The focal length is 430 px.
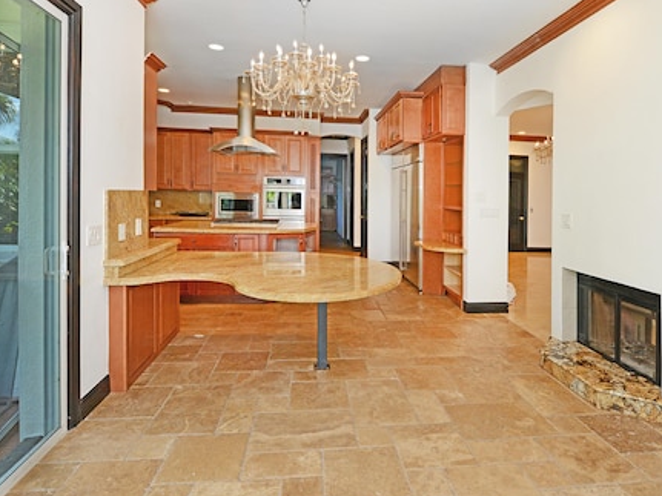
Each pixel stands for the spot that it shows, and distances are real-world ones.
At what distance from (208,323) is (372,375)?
210 centimetres

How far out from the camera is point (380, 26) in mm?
3711

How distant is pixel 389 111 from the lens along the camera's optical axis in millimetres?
6354

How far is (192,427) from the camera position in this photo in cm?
245

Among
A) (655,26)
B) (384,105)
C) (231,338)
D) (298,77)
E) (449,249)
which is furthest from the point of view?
(384,105)

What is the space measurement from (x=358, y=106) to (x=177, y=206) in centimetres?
374

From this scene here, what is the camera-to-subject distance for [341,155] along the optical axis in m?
12.1

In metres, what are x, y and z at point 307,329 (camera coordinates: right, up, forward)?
(-0.21, -0.79, 4.27)

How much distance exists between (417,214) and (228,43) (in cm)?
315

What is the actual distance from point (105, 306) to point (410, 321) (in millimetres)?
2852

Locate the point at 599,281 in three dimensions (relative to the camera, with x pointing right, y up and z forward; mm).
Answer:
(2088, -258, 3158)

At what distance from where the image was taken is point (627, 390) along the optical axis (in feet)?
8.31

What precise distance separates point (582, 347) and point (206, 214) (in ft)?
21.2

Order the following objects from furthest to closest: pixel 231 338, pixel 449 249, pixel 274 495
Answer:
pixel 449 249, pixel 231 338, pixel 274 495

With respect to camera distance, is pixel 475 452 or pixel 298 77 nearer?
pixel 475 452

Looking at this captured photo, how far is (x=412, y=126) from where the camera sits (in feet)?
18.2

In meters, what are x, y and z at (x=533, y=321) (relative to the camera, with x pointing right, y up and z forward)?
(2.18, -0.78, 4.43)

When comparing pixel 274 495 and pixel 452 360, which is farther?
pixel 452 360

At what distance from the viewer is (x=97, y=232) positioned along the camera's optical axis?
2.67m

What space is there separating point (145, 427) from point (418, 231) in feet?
13.8

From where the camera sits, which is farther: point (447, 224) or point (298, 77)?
point (447, 224)

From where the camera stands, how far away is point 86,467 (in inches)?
83.2

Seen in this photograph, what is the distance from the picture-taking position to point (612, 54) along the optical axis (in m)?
2.82
